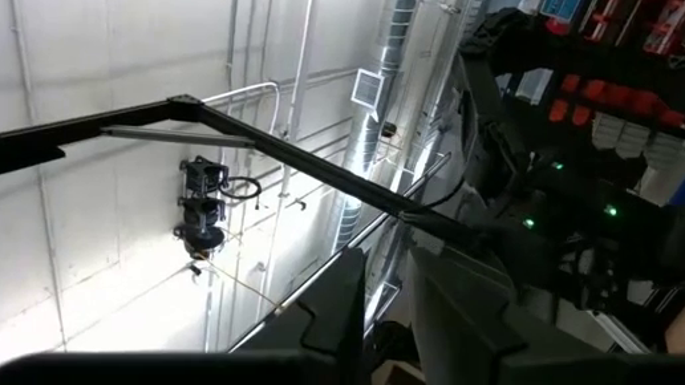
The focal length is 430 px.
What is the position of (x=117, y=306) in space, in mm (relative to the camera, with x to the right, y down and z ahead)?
(-1603, 808, 3040)

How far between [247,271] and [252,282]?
8.71 inches

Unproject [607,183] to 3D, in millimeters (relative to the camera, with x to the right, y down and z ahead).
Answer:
(245, -8, 396)

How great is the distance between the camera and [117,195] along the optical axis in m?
2.681

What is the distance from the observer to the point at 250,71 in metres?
3.139

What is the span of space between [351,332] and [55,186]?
2738 millimetres

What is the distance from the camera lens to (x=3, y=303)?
2334 mm

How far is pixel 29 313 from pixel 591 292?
3.021 m

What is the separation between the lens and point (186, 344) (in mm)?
3864

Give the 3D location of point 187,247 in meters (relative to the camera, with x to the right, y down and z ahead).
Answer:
(-1.204, 0.428, 3.339)

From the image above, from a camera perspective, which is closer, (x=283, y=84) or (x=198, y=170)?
(x=198, y=170)

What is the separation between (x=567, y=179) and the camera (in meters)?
0.405

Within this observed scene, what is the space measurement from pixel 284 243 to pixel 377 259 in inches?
67.35

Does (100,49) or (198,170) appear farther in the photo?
(198,170)

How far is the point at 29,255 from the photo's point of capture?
2352 millimetres

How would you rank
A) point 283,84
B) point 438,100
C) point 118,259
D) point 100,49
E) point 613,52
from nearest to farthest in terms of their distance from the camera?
point 613,52
point 100,49
point 118,259
point 283,84
point 438,100

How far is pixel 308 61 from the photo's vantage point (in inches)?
135.18

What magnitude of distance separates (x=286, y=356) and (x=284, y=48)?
11.512 ft

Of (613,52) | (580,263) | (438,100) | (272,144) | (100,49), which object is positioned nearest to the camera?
(580,263)

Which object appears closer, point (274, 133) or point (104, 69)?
point (104, 69)

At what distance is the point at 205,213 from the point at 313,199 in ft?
5.005

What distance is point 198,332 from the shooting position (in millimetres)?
3940

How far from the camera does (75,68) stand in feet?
6.940
